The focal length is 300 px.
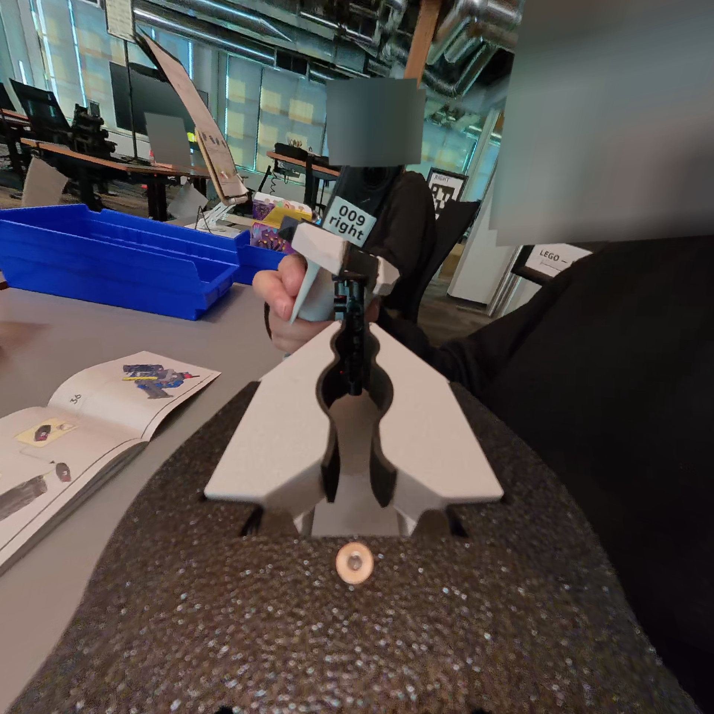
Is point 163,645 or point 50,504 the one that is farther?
point 50,504

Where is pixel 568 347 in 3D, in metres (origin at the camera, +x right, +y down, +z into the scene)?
(0.193, -0.008, 0.273)

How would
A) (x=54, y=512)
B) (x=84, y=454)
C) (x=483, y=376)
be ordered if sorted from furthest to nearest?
(x=483, y=376), (x=84, y=454), (x=54, y=512)

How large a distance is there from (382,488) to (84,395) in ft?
1.123

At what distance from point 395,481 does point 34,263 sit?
2.011 ft

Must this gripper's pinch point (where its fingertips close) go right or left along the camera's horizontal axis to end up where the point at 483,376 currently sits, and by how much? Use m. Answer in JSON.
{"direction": "right", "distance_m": 0.161}

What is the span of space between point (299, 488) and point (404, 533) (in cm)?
23.4

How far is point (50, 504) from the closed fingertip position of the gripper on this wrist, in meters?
0.248

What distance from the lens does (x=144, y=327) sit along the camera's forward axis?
445 millimetres

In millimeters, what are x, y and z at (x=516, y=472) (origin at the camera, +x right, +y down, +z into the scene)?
(37, 27, 69)

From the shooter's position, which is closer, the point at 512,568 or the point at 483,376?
the point at 512,568

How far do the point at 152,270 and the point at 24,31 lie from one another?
25.646 ft

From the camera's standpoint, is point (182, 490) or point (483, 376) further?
point (483, 376)

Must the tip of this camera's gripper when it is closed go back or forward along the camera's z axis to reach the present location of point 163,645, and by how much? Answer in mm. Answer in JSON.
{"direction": "back", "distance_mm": 111}

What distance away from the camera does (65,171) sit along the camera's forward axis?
2638 millimetres

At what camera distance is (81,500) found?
0.224 m

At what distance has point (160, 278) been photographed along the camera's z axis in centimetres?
44.8

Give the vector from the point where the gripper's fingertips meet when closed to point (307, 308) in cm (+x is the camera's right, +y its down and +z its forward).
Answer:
(-4.0, -2.4, 8.6)

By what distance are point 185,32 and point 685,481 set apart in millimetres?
7697

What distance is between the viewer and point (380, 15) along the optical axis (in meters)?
3.699

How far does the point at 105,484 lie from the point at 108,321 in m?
0.295

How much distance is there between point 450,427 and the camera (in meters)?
0.081

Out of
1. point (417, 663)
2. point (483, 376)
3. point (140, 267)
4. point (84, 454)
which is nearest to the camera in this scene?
point (417, 663)

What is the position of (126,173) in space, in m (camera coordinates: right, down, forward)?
(-2.050, -1.636, 2.670)

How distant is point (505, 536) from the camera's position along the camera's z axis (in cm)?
5.7

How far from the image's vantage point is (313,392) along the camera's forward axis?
9.2cm

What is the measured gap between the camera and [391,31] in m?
3.660
